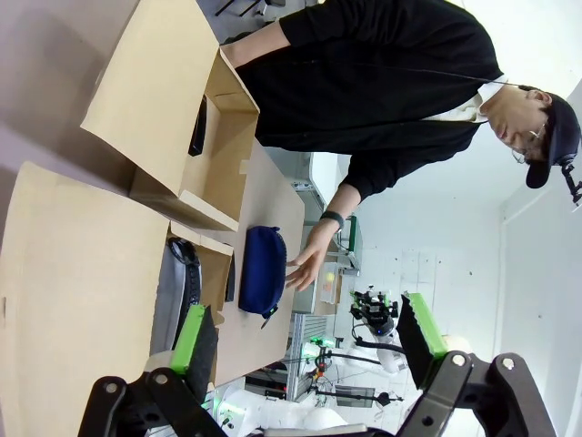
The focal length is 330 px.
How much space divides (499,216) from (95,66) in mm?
4379

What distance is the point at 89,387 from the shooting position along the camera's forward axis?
243mm

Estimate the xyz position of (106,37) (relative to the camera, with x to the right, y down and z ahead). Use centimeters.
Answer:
(-23.4, -23.6, 32.7)

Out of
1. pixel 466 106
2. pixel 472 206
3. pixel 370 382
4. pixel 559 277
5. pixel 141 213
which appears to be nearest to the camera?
pixel 141 213

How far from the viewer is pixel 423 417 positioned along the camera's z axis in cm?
7.2

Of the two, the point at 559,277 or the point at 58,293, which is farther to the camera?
the point at 559,277

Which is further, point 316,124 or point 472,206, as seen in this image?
point 472,206

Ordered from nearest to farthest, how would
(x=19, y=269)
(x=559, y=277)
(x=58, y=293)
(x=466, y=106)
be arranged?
(x=19, y=269) → (x=58, y=293) → (x=466, y=106) → (x=559, y=277)

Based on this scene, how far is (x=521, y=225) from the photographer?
2.984 meters

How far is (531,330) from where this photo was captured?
7.786 ft

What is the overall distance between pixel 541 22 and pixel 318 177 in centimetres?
190.1

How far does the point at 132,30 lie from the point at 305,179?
1298mm

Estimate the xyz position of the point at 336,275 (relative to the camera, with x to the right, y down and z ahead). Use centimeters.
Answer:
(33.6, 38.7, 242.0)

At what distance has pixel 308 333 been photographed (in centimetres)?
227.6

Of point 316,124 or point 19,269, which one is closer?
point 19,269

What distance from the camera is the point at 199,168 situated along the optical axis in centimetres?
57.8

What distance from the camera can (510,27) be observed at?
1.600 meters

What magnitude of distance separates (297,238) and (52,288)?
101.6cm

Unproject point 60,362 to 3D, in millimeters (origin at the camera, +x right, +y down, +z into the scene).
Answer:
(-198, 120, 216)

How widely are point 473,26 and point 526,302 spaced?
3.079 meters

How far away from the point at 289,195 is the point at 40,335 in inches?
36.83

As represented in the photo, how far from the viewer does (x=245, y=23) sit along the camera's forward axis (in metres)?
2.025

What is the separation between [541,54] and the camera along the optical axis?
165.8 cm
